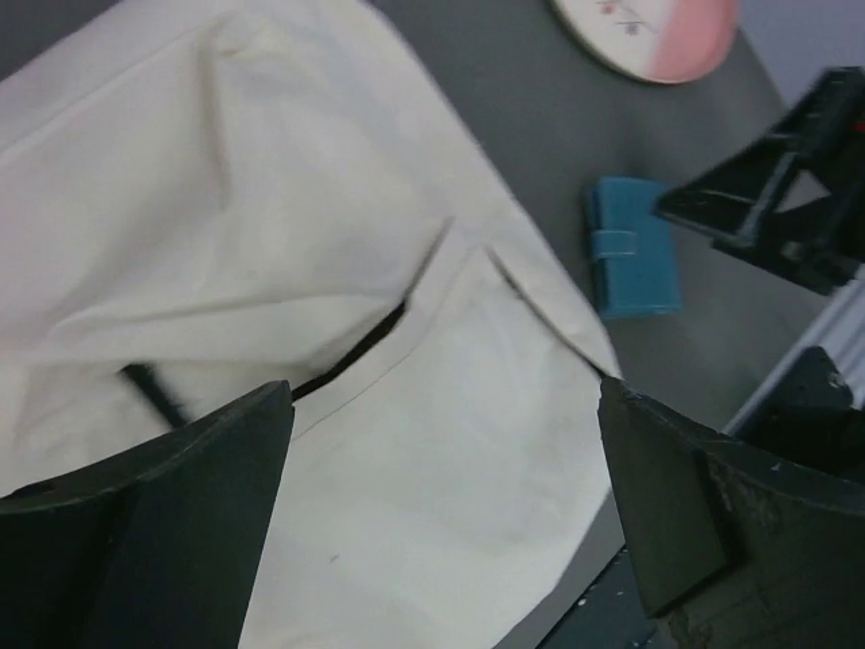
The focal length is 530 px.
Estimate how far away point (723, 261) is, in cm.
46.6
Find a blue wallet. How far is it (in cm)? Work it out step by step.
Pixel: (631, 242)
Edge pixels: (626, 178), (640, 315)
Span in the image = √((640 - 626)² + (315 - 178)²) = 138 px
Real span ≈ 10.7 cm
Distance = focal length × real span / span in the image = 530 × 10.7 / 138 = 41.1 cm
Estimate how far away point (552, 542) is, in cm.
30.2
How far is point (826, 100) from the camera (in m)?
0.275
